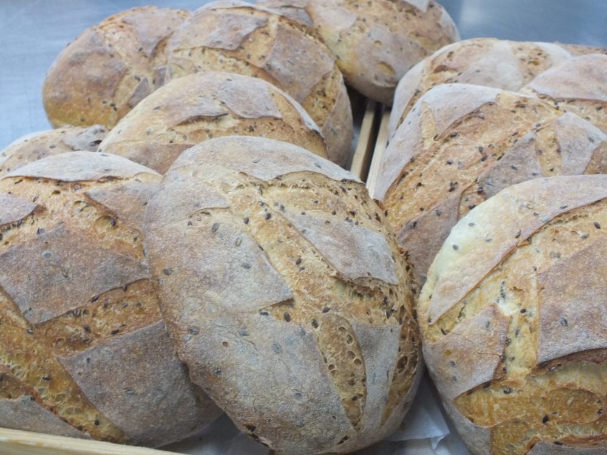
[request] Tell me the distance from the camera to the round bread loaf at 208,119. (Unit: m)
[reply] The z-distance from the camera to the round bread loaf at 208,119 is 0.90 m.
